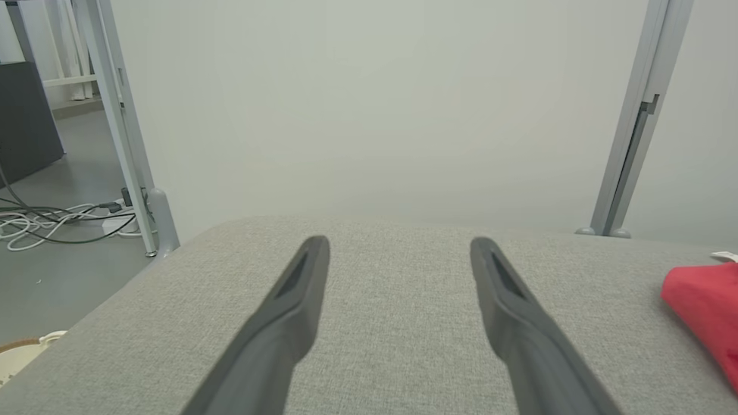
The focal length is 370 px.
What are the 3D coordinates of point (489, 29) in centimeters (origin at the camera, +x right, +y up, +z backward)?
(20.0, 29.6, -60.9)

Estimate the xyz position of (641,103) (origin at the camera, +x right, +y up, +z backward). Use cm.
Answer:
(47.3, 18.3, -60.4)

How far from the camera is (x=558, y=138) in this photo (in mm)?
647

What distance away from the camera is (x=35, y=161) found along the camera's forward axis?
177.0cm

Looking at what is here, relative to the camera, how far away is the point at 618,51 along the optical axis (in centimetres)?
57.2

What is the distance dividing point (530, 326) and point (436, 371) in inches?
7.69

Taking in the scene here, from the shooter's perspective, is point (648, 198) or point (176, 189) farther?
point (176, 189)

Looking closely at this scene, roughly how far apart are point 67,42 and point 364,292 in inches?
145.40

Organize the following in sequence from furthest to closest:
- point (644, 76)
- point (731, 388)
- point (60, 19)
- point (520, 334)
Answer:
point (60, 19), point (644, 76), point (731, 388), point (520, 334)

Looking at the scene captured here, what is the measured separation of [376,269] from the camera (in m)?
0.364

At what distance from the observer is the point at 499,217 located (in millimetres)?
734

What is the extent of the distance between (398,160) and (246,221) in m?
0.335

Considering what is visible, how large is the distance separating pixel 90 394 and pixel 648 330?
398 mm

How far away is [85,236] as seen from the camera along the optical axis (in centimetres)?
124.5

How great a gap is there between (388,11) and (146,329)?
582 mm

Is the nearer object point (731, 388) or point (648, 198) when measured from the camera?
point (731, 388)

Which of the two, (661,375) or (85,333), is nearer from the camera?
(661,375)

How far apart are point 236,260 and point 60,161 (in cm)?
208.2

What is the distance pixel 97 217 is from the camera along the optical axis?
1.334 m

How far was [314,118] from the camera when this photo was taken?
75.3 centimetres

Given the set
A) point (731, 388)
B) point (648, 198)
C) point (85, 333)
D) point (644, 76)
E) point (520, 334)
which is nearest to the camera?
point (520, 334)

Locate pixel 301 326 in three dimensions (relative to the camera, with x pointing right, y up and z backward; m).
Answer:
(-0.014, -0.025, -0.079)

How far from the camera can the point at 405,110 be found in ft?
2.291
